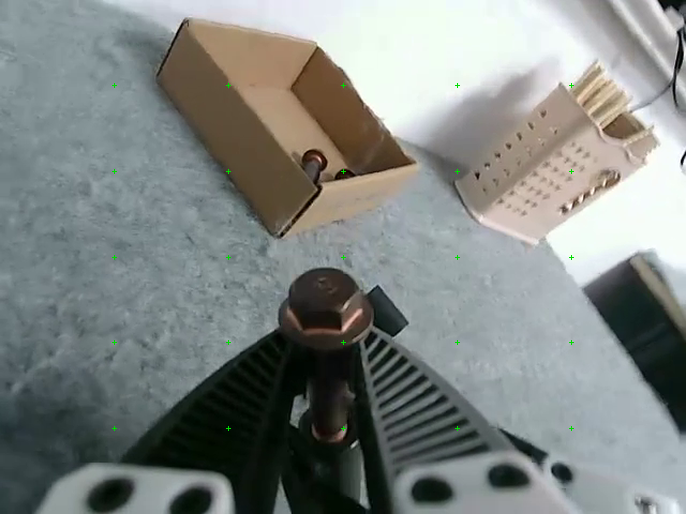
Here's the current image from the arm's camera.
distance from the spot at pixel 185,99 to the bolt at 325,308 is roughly 28.4 centimeters
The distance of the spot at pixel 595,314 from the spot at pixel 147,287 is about 54.0 centimeters.
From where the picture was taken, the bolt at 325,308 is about 10.7 centimeters away.
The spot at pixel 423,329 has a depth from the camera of 36.0 centimeters.
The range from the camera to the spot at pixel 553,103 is 49.6 centimeters.
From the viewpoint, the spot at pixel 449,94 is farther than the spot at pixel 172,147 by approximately 22.6 centimeters.
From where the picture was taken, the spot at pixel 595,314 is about 59.3 centimeters away.
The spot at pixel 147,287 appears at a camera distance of 24.1 centimeters.
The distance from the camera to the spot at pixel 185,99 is 34.1 centimeters.
